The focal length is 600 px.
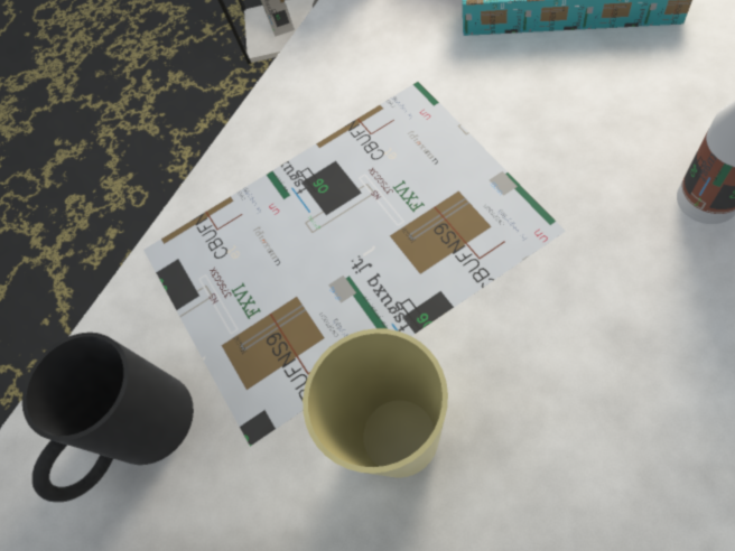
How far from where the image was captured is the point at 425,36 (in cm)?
59.6

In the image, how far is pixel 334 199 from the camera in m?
0.53

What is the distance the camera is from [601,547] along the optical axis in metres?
0.37

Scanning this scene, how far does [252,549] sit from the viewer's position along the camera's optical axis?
0.41 metres

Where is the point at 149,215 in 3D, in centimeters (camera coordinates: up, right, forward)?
(17.3, -62.9, 176.6)

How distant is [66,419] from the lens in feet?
1.37

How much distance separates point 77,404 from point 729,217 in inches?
19.96

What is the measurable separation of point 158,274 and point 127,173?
1471 millimetres

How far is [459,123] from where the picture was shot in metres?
0.54

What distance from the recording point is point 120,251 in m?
1.73

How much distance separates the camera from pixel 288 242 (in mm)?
515

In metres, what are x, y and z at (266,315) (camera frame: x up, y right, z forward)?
(-0.032, -0.082, 0.488)

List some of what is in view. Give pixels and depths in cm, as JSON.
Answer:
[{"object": "mug", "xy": [86, 394], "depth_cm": 44.3}, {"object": "cup", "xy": [377, 403], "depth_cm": 42.7}]

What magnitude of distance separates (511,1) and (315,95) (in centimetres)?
20.1

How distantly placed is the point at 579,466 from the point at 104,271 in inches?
62.32
